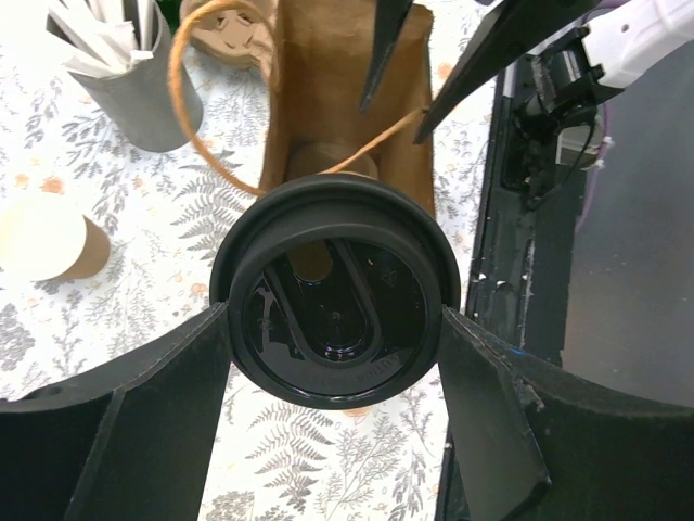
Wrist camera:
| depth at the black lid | 14.1cm. |
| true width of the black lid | 7.8cm. |
